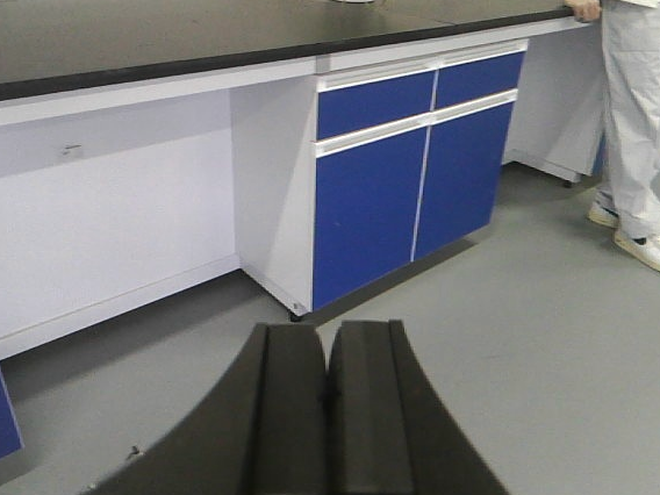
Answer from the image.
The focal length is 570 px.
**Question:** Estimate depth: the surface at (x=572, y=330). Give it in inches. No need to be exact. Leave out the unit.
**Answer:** 63

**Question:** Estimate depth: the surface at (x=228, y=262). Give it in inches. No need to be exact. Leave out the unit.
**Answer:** 66

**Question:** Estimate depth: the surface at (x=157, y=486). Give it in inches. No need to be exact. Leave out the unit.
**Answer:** 3

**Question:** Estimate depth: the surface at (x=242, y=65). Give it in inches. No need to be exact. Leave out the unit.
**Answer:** 40

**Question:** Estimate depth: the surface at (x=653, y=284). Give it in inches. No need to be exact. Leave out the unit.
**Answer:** 72

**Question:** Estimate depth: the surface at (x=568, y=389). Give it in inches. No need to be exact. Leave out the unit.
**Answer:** 55

